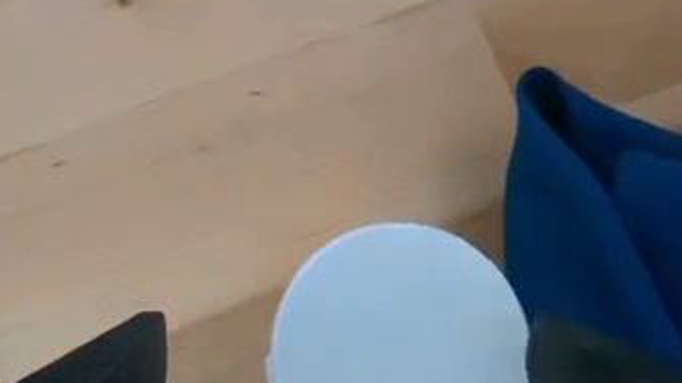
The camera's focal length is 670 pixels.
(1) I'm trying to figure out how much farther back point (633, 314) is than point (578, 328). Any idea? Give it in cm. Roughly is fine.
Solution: about 4 cm
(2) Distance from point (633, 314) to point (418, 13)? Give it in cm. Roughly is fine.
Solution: about 10 cm
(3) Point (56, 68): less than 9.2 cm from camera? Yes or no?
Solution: no
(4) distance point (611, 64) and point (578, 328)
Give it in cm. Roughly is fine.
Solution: about 12 cm
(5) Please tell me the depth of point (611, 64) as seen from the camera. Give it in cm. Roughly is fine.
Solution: about 20 cm
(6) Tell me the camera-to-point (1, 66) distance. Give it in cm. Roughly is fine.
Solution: about 19 cm
